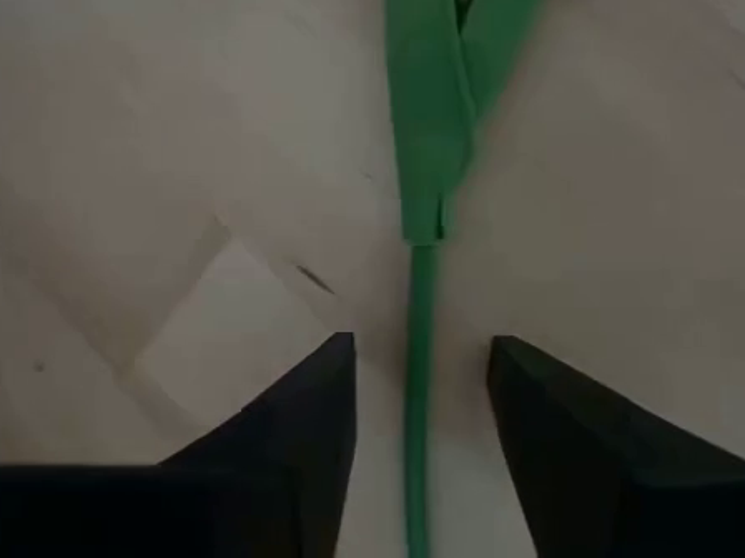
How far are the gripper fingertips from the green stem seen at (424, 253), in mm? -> 21
